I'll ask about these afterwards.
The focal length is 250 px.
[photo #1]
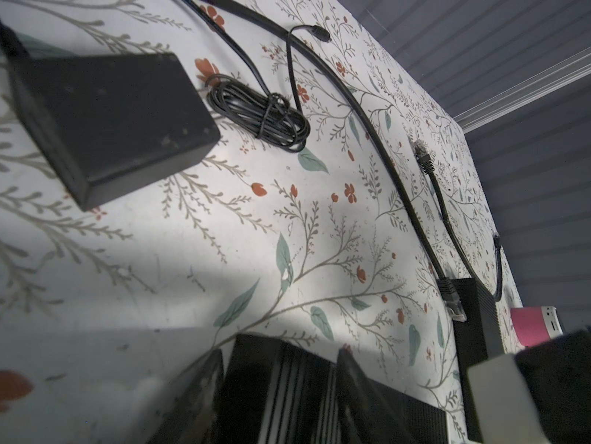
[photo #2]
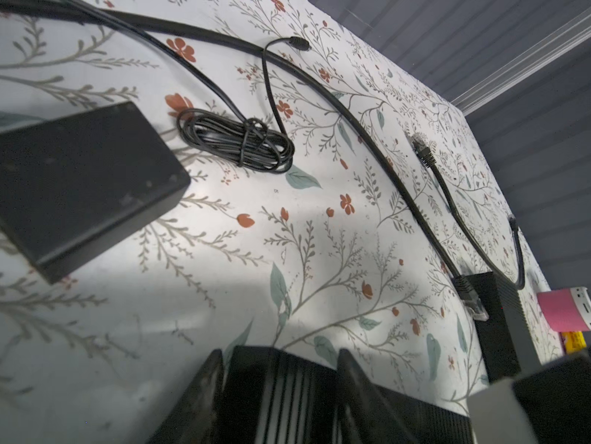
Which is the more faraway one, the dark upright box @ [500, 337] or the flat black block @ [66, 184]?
The dark upright box.

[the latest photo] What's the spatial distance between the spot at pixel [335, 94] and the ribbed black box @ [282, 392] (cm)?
Roughly 23.9 cm.

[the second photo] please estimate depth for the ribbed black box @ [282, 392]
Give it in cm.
Roughly 8.5 cm.

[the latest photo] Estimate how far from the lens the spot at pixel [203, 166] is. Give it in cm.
Roughly 12.4 cm.

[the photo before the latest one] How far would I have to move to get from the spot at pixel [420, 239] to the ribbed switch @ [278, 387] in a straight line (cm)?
Roughly 24.3 cm.

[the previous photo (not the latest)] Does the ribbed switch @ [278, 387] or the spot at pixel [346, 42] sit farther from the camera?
The spot at pixel [346, 42].

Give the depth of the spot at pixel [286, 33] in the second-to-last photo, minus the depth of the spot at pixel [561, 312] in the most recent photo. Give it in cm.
-23.9 cm.

